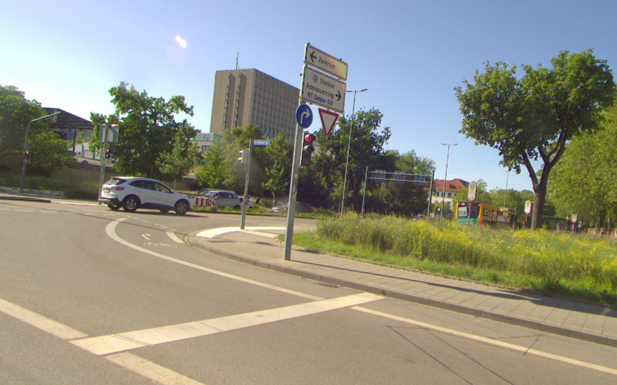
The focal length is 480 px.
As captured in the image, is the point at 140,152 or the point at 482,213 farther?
the point at 140,152

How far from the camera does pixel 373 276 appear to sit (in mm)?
11078

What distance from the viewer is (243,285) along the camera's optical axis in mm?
8906

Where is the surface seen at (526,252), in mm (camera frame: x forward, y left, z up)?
(13284, -6239, -1656)

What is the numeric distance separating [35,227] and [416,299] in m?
10.8

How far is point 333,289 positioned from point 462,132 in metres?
19.4

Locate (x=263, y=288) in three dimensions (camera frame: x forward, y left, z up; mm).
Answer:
(8777, 799, -1694)

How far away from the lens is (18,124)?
133 feet

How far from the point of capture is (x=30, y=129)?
132 ft

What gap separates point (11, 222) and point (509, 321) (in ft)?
44.7

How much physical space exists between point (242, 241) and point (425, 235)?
5.83 metres

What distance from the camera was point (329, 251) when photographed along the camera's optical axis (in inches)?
562

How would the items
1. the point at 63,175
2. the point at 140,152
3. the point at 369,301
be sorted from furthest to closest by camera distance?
the point at 63,175 > the point at 140,152 > the point at 369,301

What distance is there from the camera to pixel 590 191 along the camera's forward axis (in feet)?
162

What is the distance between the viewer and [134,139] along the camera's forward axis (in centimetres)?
5228

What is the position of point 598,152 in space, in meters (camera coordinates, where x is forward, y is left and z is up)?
(44.13, -27.64, 3.70)

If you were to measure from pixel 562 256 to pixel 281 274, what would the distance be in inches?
347

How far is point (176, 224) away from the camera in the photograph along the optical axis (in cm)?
1902

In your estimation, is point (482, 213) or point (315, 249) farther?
point (482, 213)

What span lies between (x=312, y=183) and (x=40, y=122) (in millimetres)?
43405

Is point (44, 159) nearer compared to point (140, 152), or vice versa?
point (44, 159)

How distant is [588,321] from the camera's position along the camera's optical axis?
832 cm

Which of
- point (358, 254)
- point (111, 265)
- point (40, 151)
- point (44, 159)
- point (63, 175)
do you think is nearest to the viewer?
point (111, 265)
